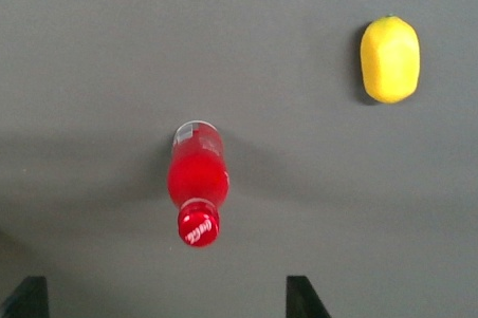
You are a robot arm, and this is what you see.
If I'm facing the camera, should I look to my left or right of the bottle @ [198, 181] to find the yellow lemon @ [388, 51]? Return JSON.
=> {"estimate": "left"}
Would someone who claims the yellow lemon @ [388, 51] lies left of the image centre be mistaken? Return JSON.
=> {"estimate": "yes"}
